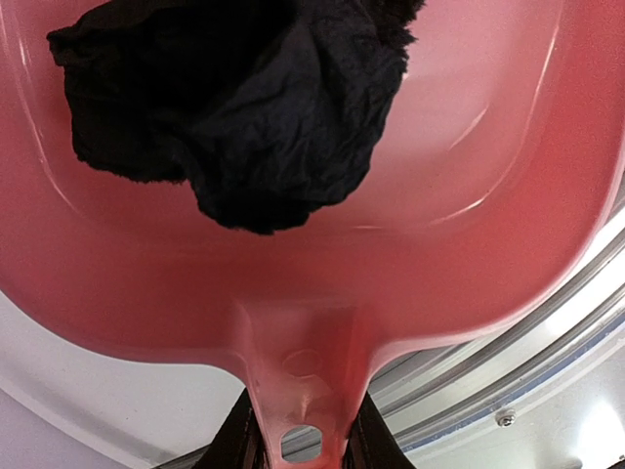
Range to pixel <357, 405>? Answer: Around 2.6 inches.
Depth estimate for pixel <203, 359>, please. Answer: Around 2.6 inches.
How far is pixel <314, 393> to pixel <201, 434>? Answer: Around 7.6 inches.
